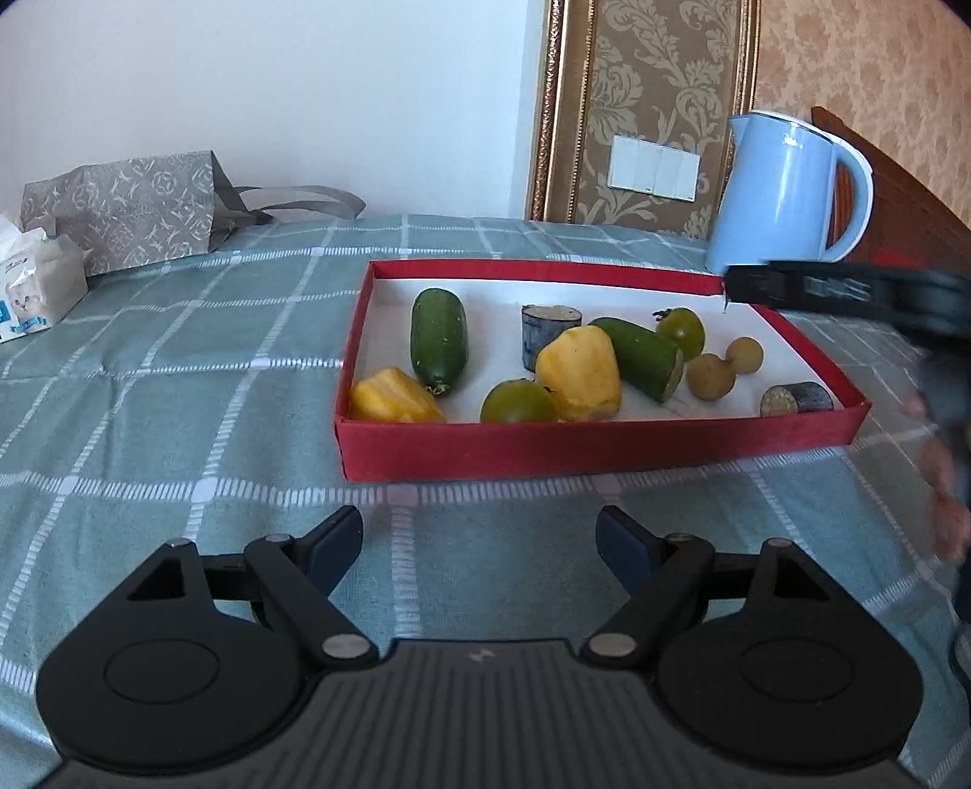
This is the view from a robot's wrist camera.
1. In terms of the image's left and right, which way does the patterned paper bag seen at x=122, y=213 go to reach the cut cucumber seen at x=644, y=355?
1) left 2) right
2)
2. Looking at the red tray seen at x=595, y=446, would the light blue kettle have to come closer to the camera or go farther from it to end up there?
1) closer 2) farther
1)
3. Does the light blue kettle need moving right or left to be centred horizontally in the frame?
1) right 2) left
2)
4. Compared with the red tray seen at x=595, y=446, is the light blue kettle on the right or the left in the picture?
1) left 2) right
2)
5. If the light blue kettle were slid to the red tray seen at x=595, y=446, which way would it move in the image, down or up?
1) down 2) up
1)
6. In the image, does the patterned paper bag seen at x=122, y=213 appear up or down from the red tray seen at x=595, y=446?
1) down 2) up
2)
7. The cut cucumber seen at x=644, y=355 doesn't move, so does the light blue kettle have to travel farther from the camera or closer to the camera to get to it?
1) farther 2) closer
2)
